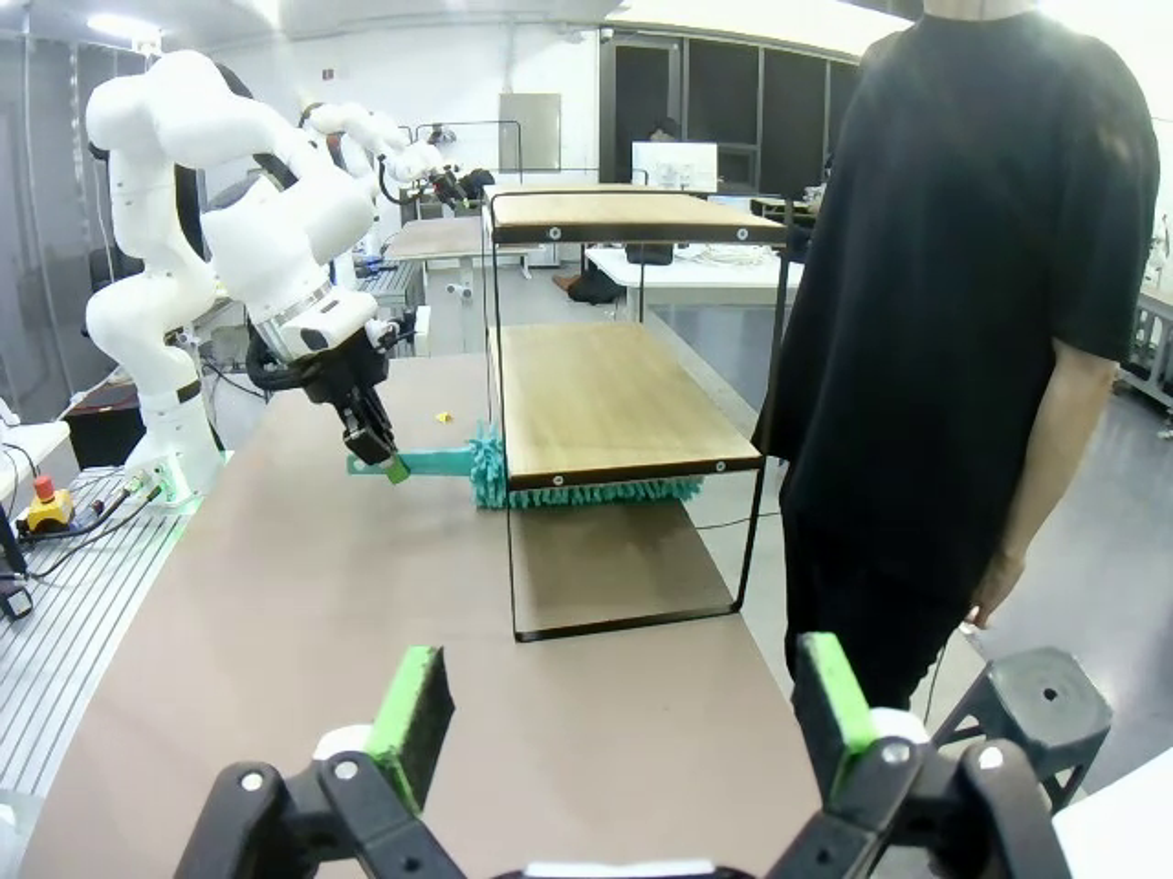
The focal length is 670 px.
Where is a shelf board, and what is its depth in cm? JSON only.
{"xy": [605, 407], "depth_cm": 59.0}
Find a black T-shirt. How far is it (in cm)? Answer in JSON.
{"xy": [983, 229], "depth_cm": 45.6}
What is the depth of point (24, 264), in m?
3.100
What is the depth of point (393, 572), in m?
0.649
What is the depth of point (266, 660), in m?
0.536
